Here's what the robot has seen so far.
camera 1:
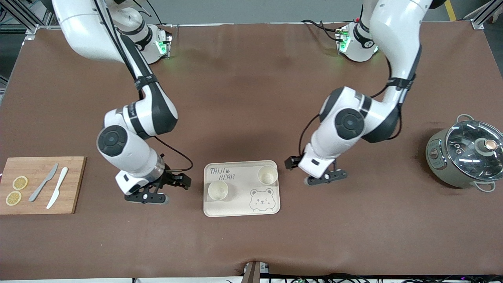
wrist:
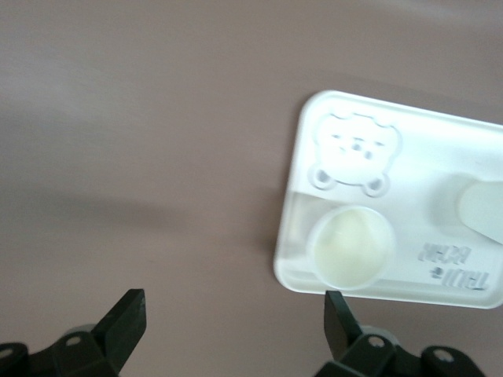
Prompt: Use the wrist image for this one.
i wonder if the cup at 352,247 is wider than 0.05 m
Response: Yep

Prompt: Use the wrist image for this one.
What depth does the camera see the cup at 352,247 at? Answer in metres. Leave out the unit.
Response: 0.334

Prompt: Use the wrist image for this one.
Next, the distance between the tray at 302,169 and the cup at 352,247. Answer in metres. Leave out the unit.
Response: 0.103

